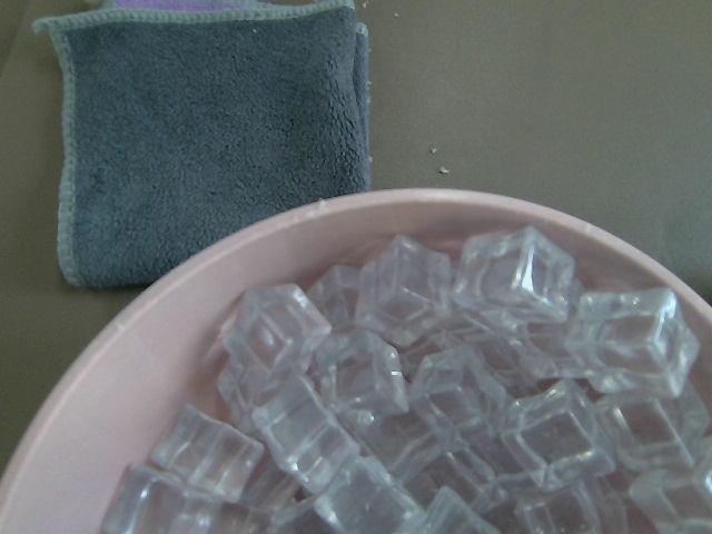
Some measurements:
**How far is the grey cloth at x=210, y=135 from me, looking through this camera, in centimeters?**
21.7 centimeters.

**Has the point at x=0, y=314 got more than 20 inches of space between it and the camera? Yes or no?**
No.

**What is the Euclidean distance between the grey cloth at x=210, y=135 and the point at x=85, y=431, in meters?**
0.130 meters.

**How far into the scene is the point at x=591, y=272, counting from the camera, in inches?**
5.6 inches.

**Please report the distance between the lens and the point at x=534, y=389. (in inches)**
6.1 inches.

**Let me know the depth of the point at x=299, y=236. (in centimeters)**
13.9 centimeters.

